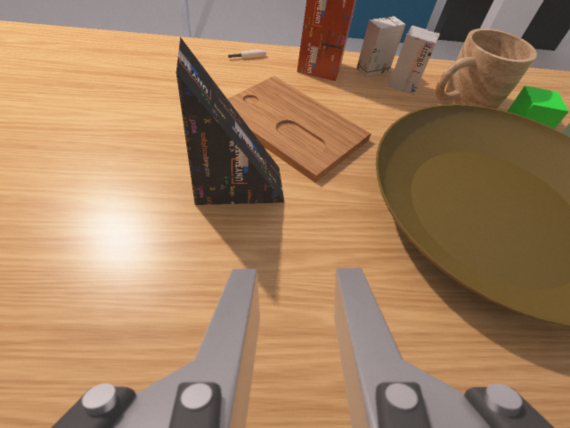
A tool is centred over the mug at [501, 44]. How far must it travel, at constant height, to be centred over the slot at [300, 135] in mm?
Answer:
247
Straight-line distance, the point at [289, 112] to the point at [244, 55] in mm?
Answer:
133
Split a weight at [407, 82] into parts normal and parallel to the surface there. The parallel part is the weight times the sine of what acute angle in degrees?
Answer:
90
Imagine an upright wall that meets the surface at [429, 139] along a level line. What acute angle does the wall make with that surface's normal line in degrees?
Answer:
29
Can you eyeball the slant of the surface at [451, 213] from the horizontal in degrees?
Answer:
0
